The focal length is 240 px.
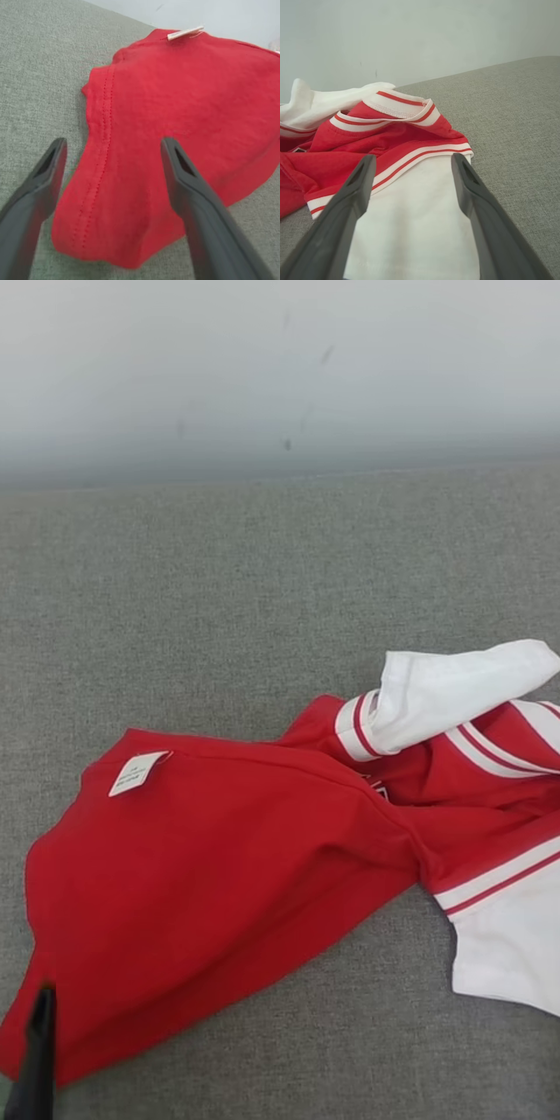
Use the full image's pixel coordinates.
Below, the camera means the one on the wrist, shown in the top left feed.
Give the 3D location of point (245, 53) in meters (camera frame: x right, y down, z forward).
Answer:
(0.080, -0.067, 0.189)

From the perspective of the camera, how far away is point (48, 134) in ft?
0.474

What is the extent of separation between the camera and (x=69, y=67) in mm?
190

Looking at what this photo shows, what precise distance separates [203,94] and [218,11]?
1.711 feet

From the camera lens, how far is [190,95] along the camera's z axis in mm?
160

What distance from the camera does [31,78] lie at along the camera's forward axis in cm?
16.3

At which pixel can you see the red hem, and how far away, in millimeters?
(98, 167), 133 millimeters

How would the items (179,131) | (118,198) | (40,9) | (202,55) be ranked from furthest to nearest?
(40,9) → (202,55) → (179,131) → (118,198)

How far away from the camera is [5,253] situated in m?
0.059

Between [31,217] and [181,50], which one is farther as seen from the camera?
[181,50]

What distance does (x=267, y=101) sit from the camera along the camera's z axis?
178mm

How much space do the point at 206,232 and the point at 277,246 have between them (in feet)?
0.539

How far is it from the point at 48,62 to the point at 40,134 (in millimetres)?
71

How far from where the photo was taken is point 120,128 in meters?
0.145

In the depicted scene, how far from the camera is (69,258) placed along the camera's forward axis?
0.385 ft

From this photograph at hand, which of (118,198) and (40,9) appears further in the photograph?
(40,9)

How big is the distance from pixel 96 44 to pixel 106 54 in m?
0.016

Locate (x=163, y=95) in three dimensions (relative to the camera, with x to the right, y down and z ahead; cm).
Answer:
(1.5, -2.9, 15.6)
